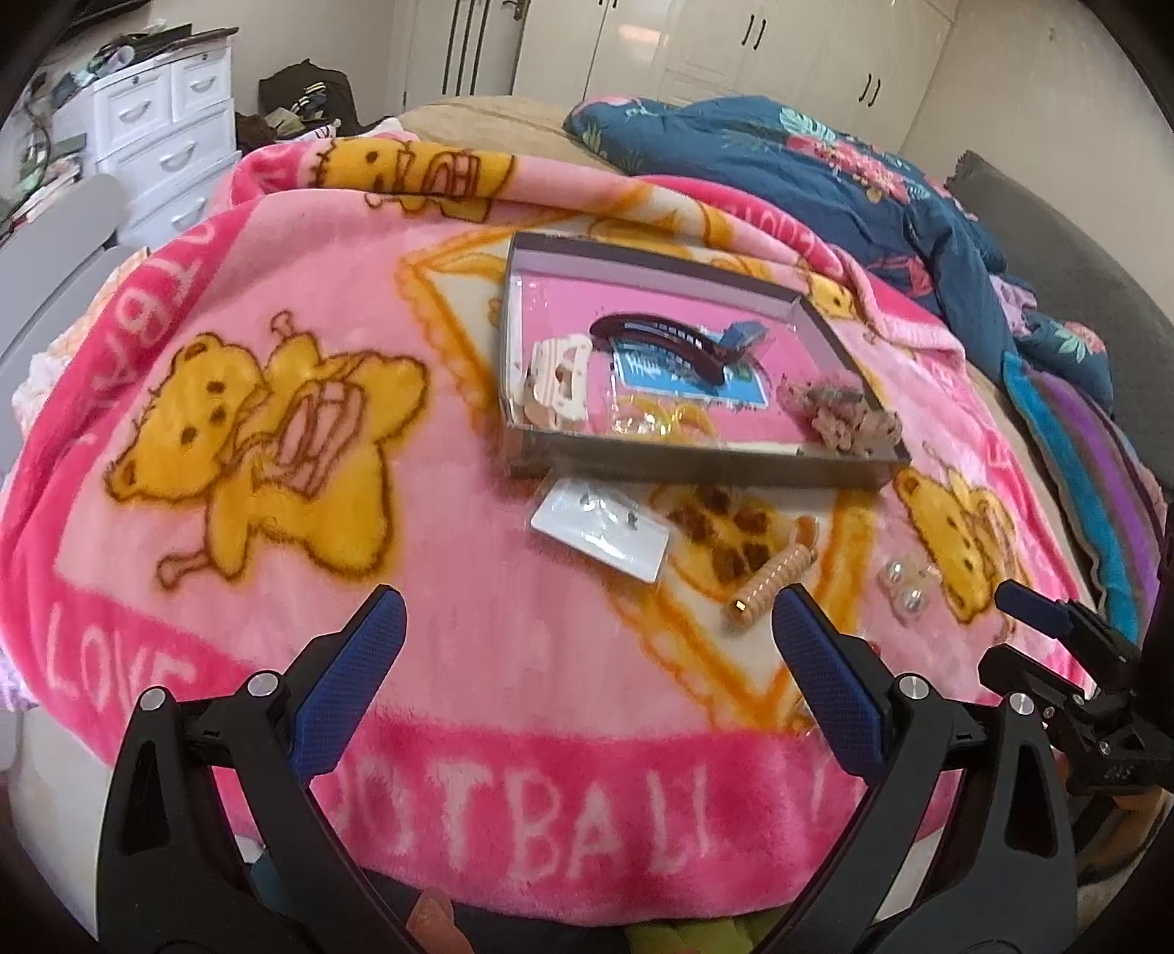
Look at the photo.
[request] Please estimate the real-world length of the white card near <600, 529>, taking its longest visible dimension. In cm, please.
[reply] about 6.7cm
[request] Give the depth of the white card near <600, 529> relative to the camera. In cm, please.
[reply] about 21.7cm
